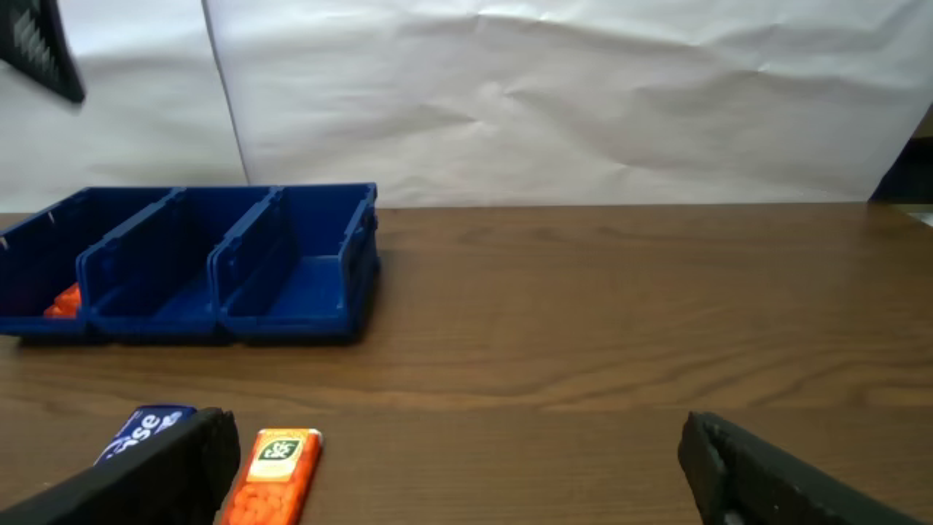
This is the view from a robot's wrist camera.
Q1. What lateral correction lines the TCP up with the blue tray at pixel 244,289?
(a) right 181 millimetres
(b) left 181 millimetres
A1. (b)

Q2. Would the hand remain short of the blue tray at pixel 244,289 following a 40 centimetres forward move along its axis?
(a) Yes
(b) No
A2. (b)

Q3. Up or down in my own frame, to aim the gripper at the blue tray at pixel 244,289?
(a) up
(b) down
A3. (b)

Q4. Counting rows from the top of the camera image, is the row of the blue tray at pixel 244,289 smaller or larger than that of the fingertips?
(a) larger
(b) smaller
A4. (b)

